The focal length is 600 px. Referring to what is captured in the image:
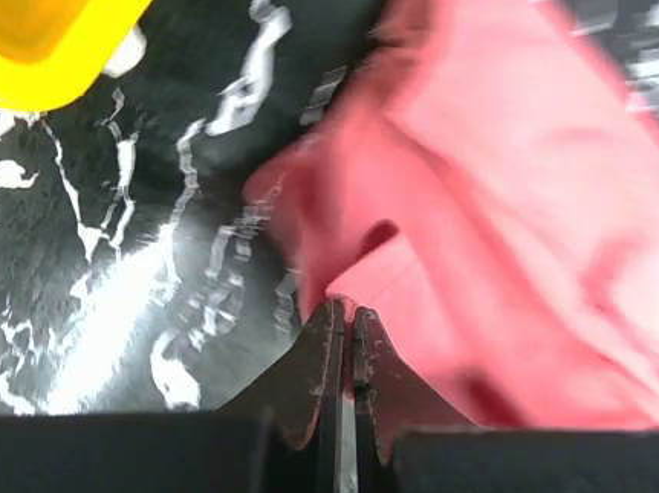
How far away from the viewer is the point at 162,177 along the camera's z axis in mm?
230

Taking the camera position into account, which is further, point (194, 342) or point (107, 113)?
point (194, 342)

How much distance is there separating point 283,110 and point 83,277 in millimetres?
101

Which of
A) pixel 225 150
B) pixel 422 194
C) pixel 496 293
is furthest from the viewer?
pixel 496 293

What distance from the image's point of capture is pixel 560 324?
32.7cm

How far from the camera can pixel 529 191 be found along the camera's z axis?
0.958ft

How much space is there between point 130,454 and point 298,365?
7.0 centimetres

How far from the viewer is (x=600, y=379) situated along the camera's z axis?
0.359 m

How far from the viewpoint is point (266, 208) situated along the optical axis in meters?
0.250

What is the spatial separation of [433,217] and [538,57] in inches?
3.63

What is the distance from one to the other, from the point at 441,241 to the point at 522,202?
0.049 meters

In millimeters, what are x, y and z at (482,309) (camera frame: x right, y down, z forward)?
(78, 32, 299)

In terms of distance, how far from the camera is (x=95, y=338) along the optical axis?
0.764ft

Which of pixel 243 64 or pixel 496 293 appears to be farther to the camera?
pixel 496 293

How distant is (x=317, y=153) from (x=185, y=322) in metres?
0.088

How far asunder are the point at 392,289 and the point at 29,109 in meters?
0.167

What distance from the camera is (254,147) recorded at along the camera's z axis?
242mm

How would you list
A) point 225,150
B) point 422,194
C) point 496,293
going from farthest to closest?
point 496,293 > point 422,194 > point 225,150

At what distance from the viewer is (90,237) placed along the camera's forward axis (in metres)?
0.224

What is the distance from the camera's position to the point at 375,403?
0.282ft

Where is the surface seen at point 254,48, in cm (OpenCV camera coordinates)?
(-2.9, -7.7, 23.4)

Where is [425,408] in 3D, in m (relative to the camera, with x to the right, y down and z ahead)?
(0.014, 0.023, 0.084)
